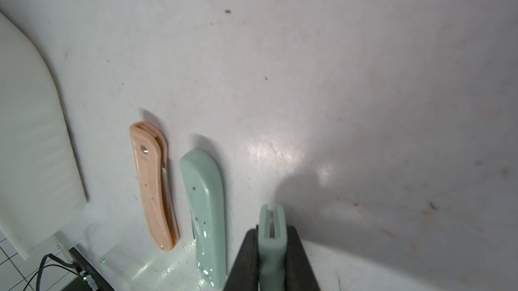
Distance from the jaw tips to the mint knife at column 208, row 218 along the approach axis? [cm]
1.8 cm
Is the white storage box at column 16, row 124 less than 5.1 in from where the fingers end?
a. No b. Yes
a
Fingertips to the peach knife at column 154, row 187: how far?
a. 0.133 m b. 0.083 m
b
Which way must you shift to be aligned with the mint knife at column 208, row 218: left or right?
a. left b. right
a
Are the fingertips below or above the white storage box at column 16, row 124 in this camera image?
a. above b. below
b
